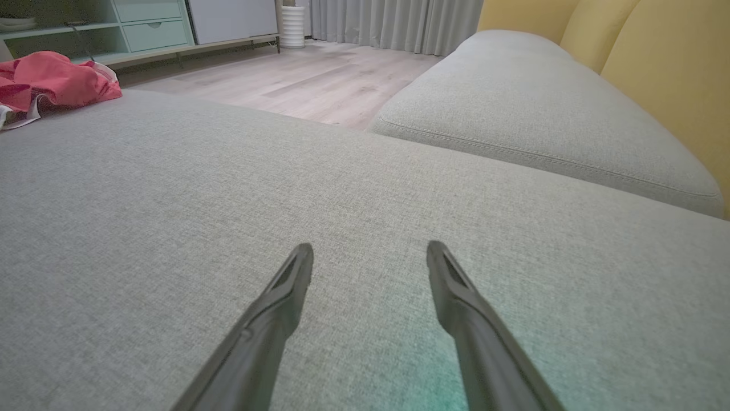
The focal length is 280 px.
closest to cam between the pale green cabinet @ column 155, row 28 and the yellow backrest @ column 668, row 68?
The yellow backrest.

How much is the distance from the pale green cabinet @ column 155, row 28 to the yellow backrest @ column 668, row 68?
94.5 inches.

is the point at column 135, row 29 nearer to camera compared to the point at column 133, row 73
Yes.

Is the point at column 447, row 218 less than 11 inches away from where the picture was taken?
Yes.

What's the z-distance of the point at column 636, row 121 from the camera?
18.9 inches.

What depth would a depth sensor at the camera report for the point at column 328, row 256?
5.7 inches.

